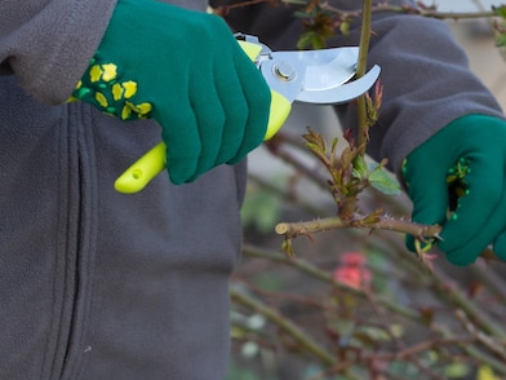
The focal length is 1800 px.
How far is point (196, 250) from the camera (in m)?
1.371
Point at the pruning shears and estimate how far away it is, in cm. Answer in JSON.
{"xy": [283, 88], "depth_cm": 127.3}
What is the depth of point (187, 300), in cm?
138.0
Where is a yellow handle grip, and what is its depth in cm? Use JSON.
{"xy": [158, 151], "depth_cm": 118.2}
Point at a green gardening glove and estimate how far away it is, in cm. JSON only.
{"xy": [180, 83], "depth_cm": 115.9}
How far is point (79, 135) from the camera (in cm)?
127.9
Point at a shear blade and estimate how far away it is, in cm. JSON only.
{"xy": [341, 89], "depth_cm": 127.4}
